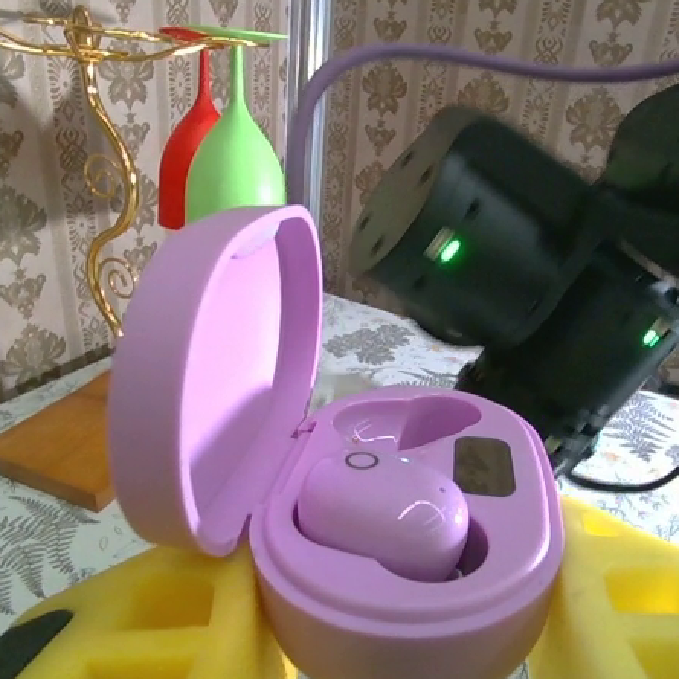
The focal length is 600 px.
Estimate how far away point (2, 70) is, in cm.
49.9
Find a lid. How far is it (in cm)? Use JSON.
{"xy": [214, 370], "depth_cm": 8.0}
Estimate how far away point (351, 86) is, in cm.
82.6
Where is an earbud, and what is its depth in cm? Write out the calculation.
Position in the image: (383, 507)
Opposite edges: (306, 478), (464, 540)
Span in the image = sqrt((464 - 306)^2 + (540 - 478)^2) = 170 px
True span: about 2.0 cm
Distance = focal length * true span / span in the image = 600 * 2.0 / 170 = 7.1 cm
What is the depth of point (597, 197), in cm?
19.1
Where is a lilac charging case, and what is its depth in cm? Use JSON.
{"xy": [217, 443], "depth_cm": 7.9}
